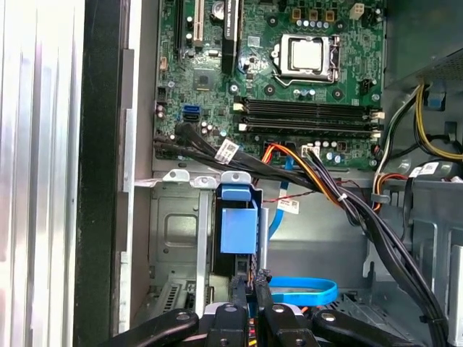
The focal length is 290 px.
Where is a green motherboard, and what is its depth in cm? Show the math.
Pixel: (192, 77)
Edges: (158, 76), (381, 84)
Span in pixels = √((381 - 158)² + (84 - 76)²) = 223 px
True span ≈ 24.4 cm
Depth = focal length × true span / span in pixels = 290 × 24.4 / 223 = 31.7 cm
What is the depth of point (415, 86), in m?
0.31
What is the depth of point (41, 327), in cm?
31.7
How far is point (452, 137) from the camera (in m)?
0.33
